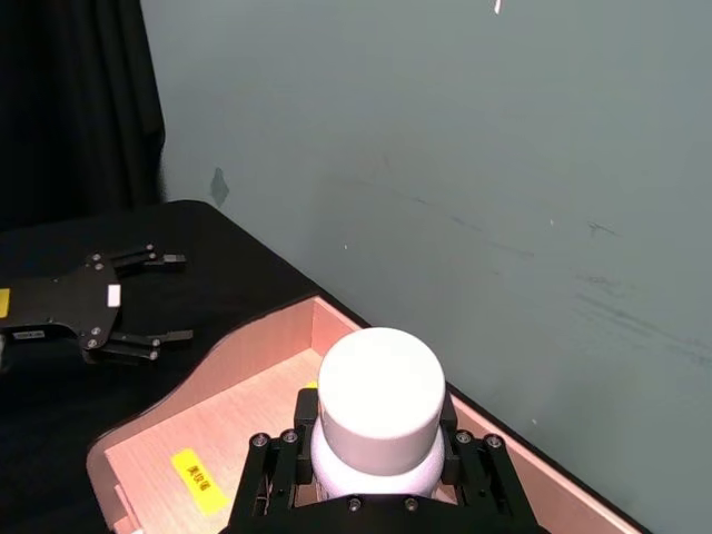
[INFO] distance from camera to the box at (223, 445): 11.6 inches
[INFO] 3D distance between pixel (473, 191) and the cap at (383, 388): 12.9 inches
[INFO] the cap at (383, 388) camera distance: 4.7 inches
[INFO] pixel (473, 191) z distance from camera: 16.2 inches
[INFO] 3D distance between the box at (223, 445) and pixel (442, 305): 10.8 inches
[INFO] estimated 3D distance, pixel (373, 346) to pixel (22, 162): 38.4 inches
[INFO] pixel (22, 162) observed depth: 32.8 inches
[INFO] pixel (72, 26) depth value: 30.0 inches
